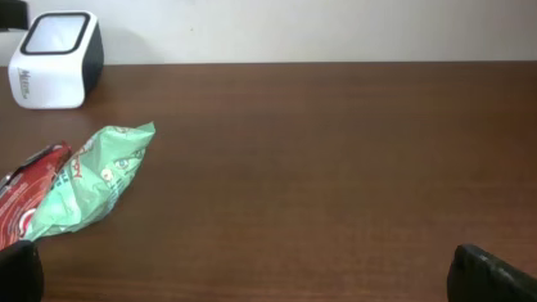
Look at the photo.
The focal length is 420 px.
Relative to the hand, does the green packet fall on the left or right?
Left
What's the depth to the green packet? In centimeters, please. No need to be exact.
32 cm
